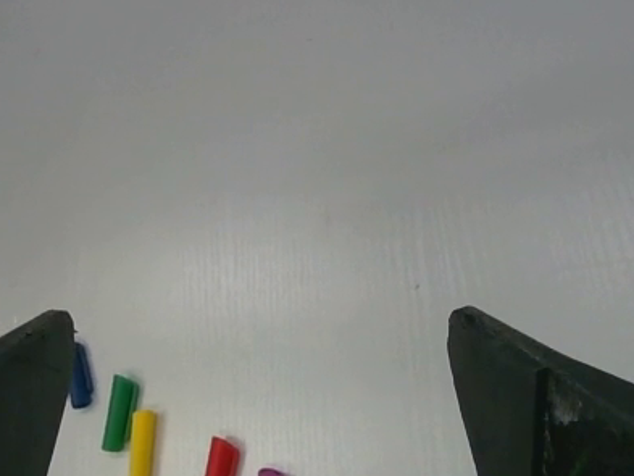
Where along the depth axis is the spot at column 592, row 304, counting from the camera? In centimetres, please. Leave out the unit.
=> 27.3
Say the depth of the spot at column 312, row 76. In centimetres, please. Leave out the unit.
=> 36.2
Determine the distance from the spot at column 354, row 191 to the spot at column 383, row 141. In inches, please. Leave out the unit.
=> 1.2
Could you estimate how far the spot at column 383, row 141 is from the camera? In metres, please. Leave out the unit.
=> 0.333
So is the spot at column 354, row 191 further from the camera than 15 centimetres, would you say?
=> yes
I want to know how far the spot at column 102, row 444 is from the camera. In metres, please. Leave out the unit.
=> 0.338
